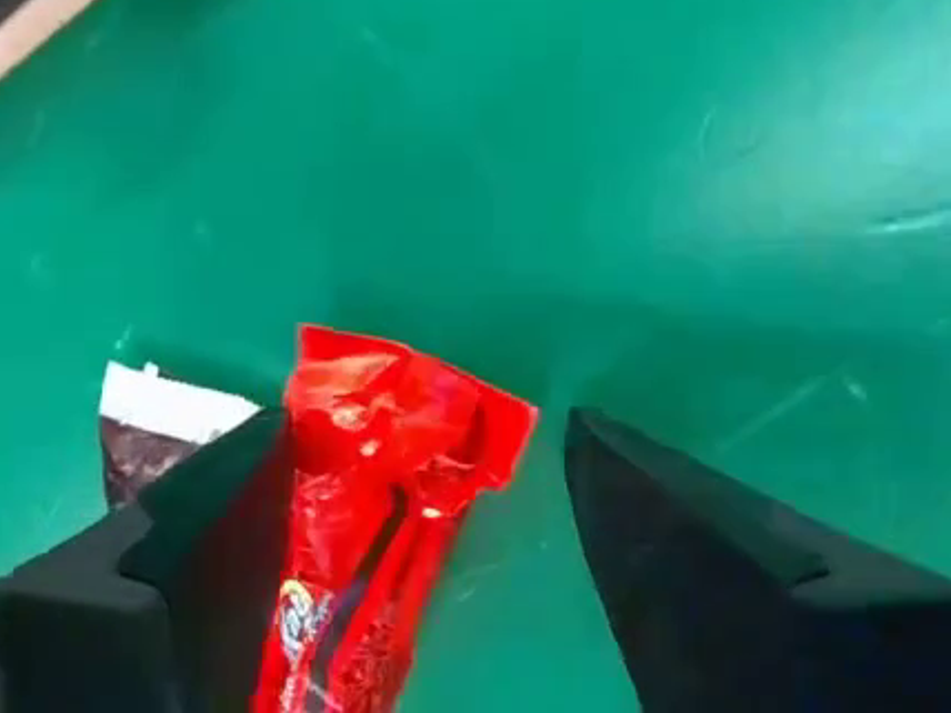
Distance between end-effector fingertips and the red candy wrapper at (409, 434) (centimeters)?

About 1.3 cm.

